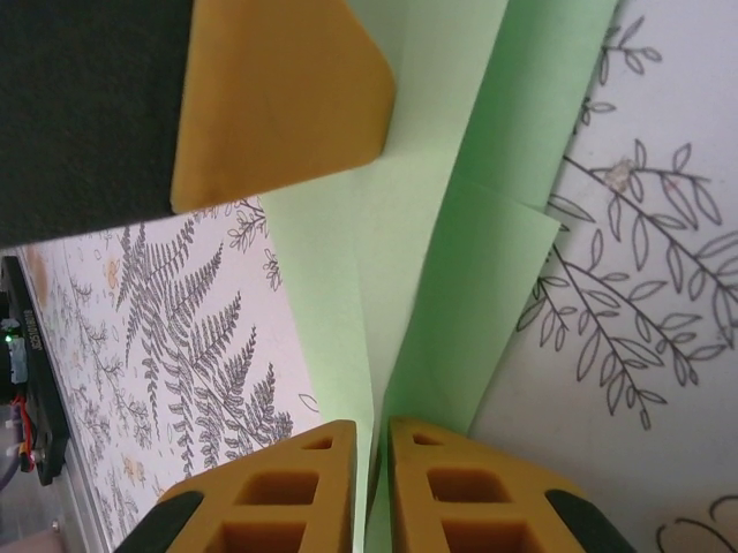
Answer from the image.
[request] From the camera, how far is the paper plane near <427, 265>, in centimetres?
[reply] Roughly 8.8 cm.
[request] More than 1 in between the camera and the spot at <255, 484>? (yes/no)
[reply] Yes.
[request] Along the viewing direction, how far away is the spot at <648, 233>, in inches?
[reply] Roughly 2.5 in.
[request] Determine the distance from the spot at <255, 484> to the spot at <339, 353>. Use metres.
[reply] Roughly 0.042 m.
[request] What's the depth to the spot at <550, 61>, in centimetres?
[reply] Roughly 7.0 cm.
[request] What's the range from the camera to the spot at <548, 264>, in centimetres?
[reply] Roughly 7.4 cm.
